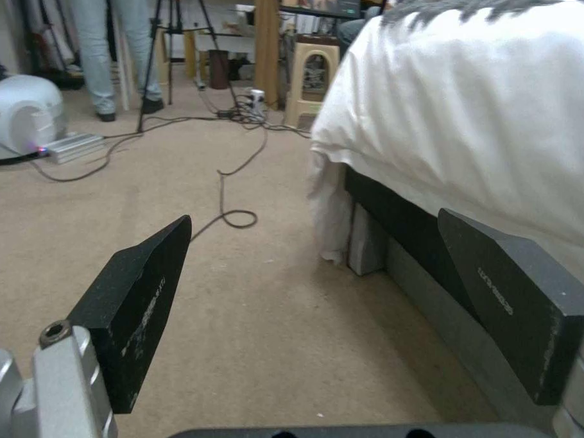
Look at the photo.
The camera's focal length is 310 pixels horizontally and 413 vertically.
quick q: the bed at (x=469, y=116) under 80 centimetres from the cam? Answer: yes
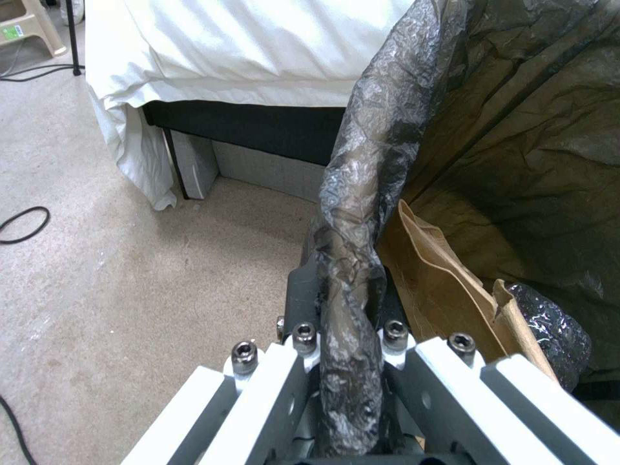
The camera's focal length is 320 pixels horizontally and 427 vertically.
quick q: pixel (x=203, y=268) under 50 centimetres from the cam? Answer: no
